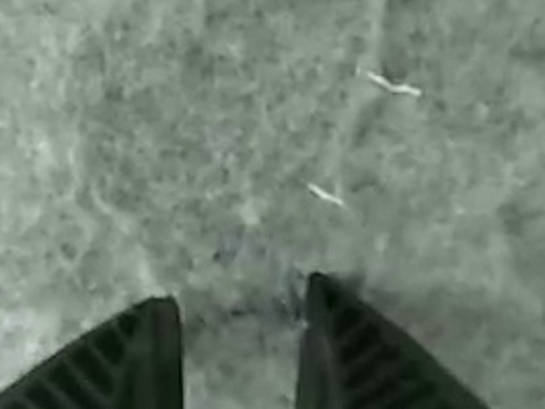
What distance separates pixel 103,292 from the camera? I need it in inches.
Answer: Roughly 4.7 inches.
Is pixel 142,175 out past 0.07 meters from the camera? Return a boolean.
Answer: true
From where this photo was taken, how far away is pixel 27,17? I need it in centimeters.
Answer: It's 11.1 centimeters away.
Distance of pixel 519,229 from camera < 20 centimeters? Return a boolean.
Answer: true
